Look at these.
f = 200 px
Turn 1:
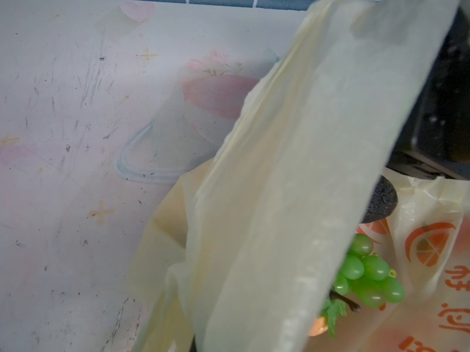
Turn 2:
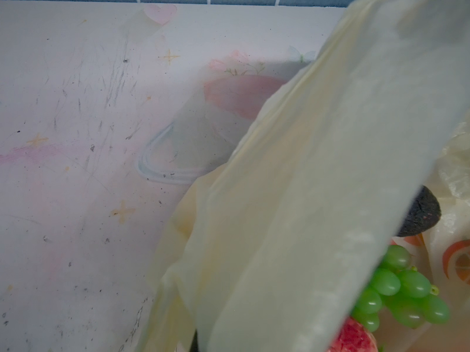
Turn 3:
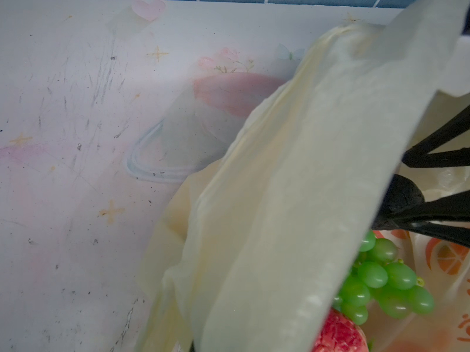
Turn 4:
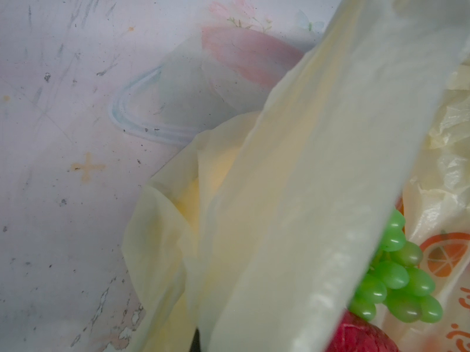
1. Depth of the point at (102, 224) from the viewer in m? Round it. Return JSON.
{"answer_m": 0.14}
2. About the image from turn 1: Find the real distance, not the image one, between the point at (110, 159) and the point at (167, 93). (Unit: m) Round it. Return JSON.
{"answer_m": 0.11}
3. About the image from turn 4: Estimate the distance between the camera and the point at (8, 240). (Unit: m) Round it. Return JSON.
{"answer_m": 0.12}
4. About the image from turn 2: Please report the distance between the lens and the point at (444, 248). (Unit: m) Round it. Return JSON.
{"answer_m": 0.19}
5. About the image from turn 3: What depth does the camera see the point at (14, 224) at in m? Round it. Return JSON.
{"answer_m": 0.17}
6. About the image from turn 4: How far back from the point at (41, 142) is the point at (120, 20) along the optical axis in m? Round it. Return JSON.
{"answer_m": 0.05}
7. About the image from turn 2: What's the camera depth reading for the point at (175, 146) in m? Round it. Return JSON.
{"answer_m": 0.23}
